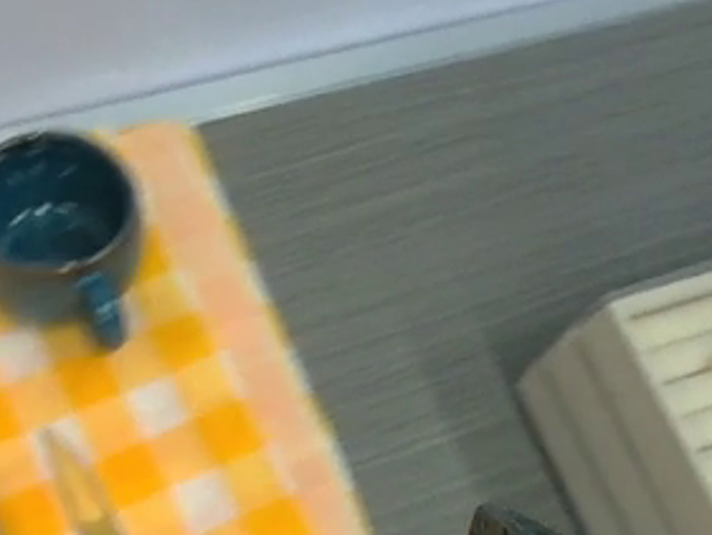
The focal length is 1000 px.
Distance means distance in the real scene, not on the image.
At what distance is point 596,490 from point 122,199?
0.836 ft

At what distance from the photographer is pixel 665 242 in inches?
22.92

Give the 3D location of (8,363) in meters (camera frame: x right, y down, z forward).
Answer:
(-0.165, 0.045, 0.457)

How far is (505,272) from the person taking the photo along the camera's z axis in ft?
1.804

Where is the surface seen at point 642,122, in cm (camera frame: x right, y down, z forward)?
(16.2, -8.1, 62.0)

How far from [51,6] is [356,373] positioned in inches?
9.14

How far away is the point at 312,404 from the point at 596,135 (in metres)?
0.244

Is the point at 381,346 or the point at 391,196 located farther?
the point at 391,196

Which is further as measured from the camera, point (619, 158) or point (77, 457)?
point (619, 158)

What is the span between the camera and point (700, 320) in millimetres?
446

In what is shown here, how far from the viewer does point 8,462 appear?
1.425ft

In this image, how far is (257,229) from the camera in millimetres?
529

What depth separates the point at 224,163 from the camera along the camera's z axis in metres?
0.544

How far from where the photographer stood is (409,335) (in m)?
0.518

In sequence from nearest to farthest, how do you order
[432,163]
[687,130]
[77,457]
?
[77,457] → [432,163] → [687,130]

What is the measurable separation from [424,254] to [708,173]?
0.182m

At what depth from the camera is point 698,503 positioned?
1.327ft

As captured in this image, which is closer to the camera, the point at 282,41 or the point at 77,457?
the point at 77,457

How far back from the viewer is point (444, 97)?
1.964ft

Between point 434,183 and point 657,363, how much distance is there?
0.182 metres

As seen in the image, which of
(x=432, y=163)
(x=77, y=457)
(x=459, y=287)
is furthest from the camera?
(x=432, y=163)

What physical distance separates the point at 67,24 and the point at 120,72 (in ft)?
0.172

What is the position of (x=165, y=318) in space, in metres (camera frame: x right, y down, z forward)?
(-0.094, 0.025, 0.487)
